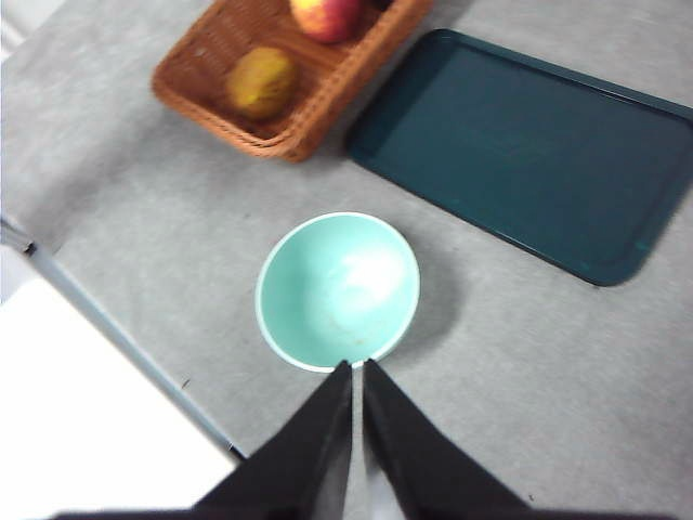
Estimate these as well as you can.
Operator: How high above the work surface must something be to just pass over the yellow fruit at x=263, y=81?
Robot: About 5.8 cm
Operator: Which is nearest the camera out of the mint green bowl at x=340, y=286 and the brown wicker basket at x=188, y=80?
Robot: The mint green bowl
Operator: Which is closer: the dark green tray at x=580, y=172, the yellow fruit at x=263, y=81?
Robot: The dark green tray
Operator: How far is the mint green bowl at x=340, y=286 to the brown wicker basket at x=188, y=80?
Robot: About 27.6 cm
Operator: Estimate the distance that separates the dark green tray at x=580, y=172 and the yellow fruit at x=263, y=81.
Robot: About 28.8 cm
